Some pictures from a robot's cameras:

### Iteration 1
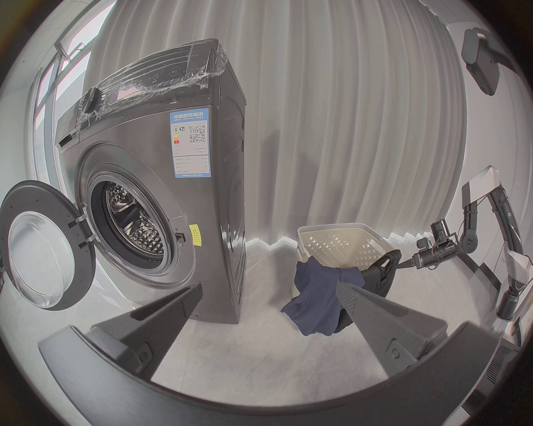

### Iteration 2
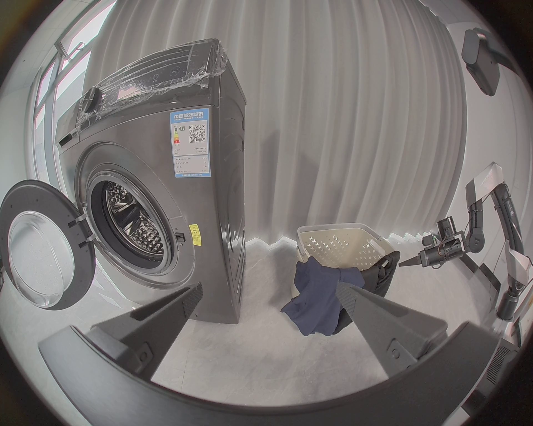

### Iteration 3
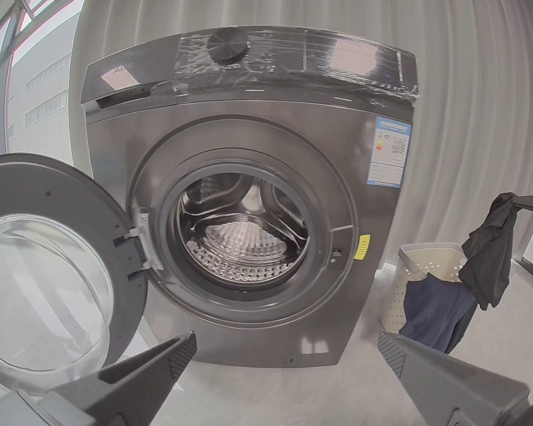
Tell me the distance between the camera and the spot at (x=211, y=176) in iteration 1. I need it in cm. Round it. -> 22
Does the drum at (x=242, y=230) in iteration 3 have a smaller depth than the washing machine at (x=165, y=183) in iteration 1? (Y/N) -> N
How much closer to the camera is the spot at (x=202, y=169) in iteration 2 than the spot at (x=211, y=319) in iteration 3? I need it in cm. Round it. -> 22
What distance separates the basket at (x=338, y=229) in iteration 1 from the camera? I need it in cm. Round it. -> 60
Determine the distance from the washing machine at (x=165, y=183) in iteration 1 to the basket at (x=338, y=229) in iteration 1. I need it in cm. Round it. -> 64
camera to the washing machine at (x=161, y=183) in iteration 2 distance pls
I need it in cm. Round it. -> 23
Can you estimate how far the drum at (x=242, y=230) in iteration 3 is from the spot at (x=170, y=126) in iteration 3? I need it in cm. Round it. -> 44
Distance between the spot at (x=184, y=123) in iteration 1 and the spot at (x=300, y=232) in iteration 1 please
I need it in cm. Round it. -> 51
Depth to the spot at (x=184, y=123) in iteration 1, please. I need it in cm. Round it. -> 18
